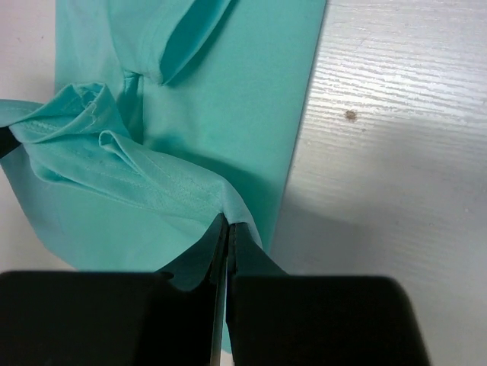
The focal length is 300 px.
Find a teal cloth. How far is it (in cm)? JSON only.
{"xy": [173, 114], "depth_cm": 21.6}
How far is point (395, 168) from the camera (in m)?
0.16
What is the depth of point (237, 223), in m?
0.13
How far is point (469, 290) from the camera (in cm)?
15.7
